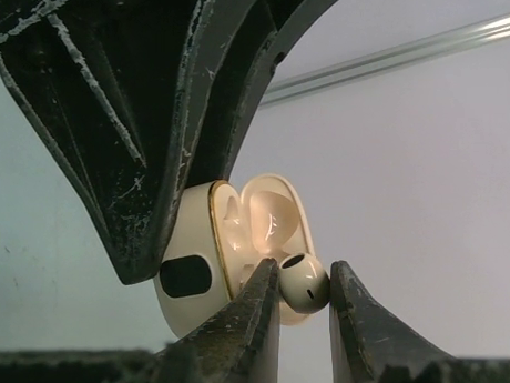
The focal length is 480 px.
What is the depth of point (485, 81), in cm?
85.2
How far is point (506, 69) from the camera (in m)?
0.847
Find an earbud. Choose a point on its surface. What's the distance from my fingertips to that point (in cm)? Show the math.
Where the fingertips would meet: at (304, 270), depth ≈ 14.9 cm
Earbud: at (304, 278), depth ≈ 14.1 cm
Ahead = object depth - fingertip depth = 14.1 - 14.9 = -0.8 cm
Right of the fingertips ≈ 0.0 cm
Down from the fingertips ≈ 0.1 cm
Straight-line distance = √(ahead² + right² + down²) = √((-0.8)² + 0.0² + 0.1²) = 0.8 cm
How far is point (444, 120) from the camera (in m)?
0.851
